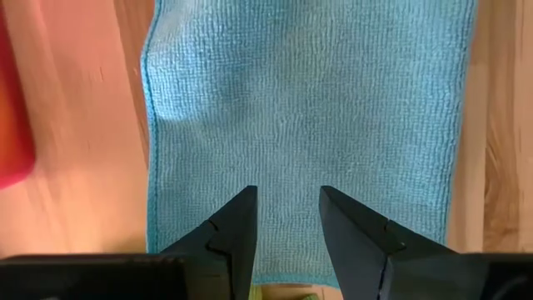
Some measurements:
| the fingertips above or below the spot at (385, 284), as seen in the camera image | above |
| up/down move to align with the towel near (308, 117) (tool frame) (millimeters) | up 26 |
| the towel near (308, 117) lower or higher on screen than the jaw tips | higher |
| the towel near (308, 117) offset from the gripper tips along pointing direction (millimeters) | 34 |
